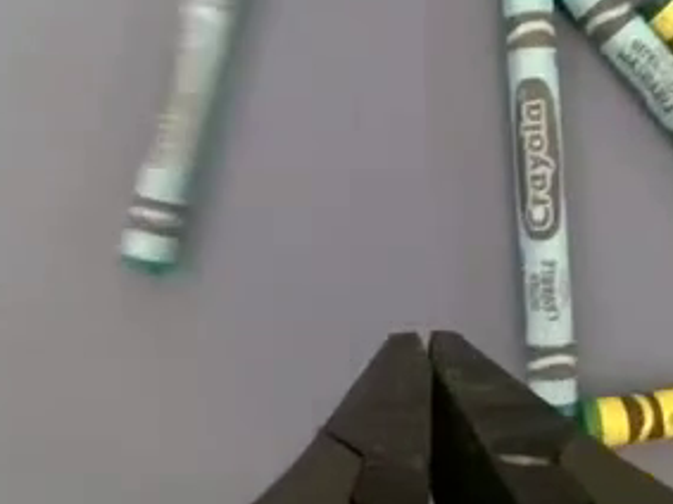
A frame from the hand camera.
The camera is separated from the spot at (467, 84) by 15 cm.
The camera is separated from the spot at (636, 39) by 14 cm.
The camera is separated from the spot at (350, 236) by 15 cm.
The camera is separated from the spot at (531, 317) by 15 cm.
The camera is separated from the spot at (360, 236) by 15 cm.
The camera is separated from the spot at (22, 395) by 15 cm.
